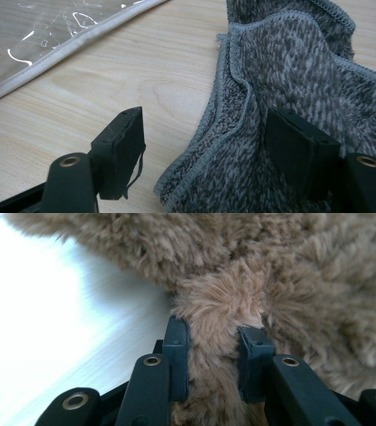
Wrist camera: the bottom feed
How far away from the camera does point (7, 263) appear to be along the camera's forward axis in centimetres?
14.9

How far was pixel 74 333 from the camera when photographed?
0.481 feet

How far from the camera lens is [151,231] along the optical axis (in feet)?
0.317

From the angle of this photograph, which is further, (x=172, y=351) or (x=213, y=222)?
(x=213, y=222)

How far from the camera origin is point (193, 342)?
3.61 inches

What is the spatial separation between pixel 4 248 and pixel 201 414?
17.9 centimetres

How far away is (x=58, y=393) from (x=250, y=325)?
0.134 metres

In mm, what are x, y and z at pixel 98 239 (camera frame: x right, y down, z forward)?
(-43, -38, 98)

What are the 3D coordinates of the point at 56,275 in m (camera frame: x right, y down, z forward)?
(-0.097, -0.032, 0.152)

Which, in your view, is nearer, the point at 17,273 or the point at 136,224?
the point at 136,224

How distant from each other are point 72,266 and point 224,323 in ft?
0.418

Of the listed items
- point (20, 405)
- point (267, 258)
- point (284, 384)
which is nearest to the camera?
point (284, 384)

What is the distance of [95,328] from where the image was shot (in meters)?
0.149

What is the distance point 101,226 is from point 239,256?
0.073 m

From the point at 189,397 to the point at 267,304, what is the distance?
62mm

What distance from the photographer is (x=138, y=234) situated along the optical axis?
0.319 feet

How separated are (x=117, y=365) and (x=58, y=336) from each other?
0.046 metres

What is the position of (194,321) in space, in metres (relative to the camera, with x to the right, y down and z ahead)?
(0.003, 0.001, 0.095)

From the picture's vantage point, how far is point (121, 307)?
6.05 inches

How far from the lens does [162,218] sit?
0.315ft

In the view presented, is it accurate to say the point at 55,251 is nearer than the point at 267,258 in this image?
No

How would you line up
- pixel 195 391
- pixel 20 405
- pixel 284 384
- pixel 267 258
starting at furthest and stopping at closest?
pixel 20 405
pixel 267 258
pixel 195 391
pixel 284 384

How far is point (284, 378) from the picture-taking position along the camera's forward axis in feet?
0.205
